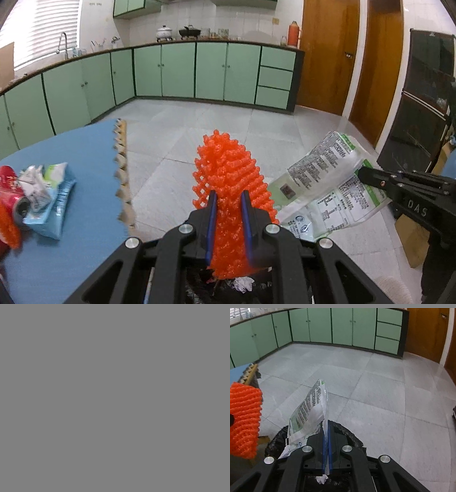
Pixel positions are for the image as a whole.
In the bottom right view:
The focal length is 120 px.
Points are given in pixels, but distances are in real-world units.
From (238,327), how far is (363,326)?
184.2 centimetres

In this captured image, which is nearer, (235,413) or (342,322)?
(235,413)

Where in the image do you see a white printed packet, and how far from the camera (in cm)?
(308, 415), 14.0 cm

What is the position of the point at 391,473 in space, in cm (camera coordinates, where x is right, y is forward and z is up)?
(2.9, 5.8, -4.2)

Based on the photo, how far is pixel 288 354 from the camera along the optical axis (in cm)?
174.7

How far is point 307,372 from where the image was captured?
4.264 ft

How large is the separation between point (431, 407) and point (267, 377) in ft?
5.86

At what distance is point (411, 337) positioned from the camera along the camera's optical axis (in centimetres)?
180.8

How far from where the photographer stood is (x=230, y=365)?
1108mm

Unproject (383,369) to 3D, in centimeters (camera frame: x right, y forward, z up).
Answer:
(49.7, 140.9, 36.3)

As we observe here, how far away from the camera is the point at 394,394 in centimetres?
107.5

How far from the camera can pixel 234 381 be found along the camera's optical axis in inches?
11.43

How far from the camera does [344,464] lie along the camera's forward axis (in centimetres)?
6.9

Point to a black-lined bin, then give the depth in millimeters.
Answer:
(352, 441), 405 millimeters

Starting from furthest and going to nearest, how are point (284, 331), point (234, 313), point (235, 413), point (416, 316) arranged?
point (284, 331) > point (416, 316) > point (234, 313) > point (235, 413)

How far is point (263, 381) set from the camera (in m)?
1.17

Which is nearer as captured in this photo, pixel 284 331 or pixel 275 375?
pixel 275 375

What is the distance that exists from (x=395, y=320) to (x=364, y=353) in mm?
722

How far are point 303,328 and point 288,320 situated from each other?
0.40m
